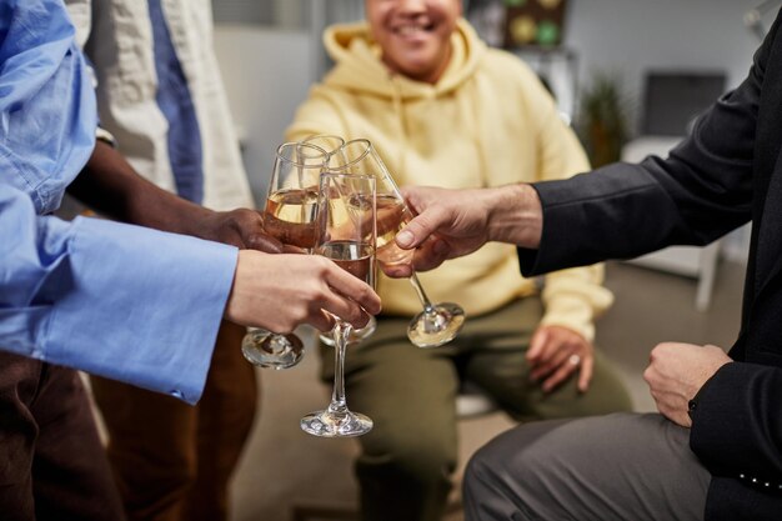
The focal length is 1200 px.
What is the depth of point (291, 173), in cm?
117.3
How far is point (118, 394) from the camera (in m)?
1.559
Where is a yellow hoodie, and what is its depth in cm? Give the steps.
Location: (459, 155)
Edge pixels: (351, 25), (593, 332)
Apparent size = √((593 - 351)² + (332 - 25)²) = 391 px
Actual size ≈ 53.7 cm
Depth = focal length × actual size / apparent size = 1200 × 53.7 / 391 = 164.8 cm
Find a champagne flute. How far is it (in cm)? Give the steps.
Location: (354, 259)
Edge pixels: (336, 436), (349, 176)
Apparent size = √((349 - 336)² + (436 - 176)²) = 260 px
Actual size ≈ 24.8 cm
Depth = focal length × actual size / apparent size = 1200 × 24.8 / 260 = 114.5 cm
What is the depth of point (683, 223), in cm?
136.2
